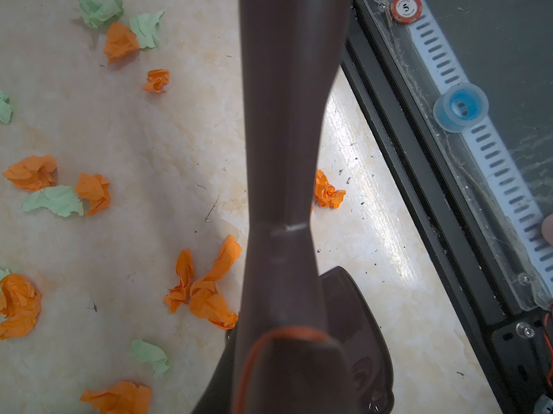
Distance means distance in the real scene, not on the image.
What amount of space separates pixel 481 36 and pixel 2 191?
0.674m

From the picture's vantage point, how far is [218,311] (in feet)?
0.878

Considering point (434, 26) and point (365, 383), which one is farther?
point (434, 26)

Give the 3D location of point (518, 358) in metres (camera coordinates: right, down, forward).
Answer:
(0.257, 0.151, 0.260)

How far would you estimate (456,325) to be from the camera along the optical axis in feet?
0.906

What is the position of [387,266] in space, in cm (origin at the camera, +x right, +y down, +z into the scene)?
(13.2, 6.6, 28.4)

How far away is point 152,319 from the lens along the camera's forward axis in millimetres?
292

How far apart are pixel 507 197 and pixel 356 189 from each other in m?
0.171

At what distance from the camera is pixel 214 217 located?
298 millimetres

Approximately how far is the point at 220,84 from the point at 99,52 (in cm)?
19.1

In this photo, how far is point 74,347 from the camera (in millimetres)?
294

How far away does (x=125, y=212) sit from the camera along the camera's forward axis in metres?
0.304

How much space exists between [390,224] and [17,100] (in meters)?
0.550

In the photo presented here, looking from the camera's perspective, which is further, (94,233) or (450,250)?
(94,233)

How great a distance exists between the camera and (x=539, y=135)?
28.1 cm

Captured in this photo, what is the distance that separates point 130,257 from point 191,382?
16.3cm

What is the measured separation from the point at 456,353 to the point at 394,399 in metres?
0.085

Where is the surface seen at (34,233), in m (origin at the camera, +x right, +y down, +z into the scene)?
(-0.334, 0.034, 0.308)

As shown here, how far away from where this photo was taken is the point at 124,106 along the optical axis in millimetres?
314

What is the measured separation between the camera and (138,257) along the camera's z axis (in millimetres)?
298

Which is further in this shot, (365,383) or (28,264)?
(28,264)
